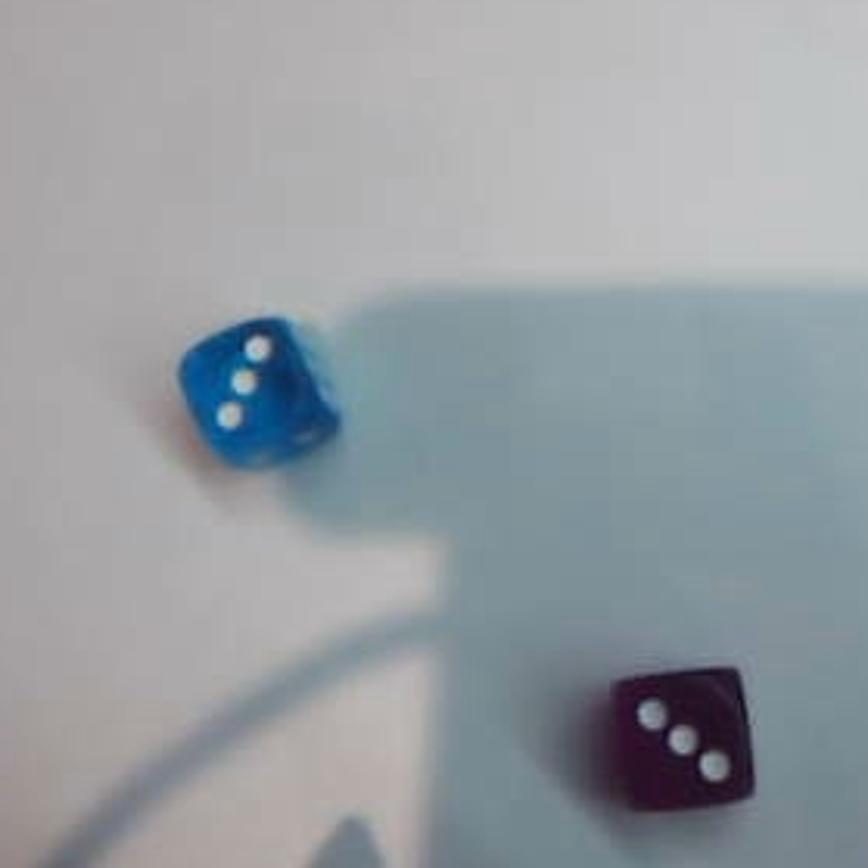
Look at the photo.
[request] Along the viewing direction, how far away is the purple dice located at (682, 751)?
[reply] approximately 125 mm
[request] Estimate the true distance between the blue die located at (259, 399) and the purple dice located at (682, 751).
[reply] approximately 52 mm
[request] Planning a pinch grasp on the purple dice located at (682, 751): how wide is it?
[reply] approximately 12 mm
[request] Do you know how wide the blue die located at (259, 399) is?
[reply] approximately 12 mm
